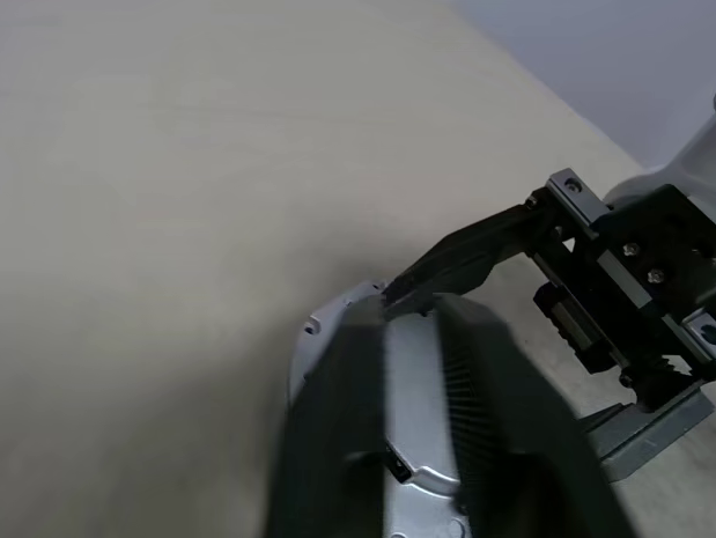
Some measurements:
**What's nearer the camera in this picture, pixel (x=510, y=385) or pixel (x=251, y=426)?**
pixel (x=510, y=385)

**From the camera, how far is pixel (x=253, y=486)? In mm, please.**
~136 mm

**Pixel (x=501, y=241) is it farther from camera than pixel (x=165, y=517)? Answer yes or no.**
yes

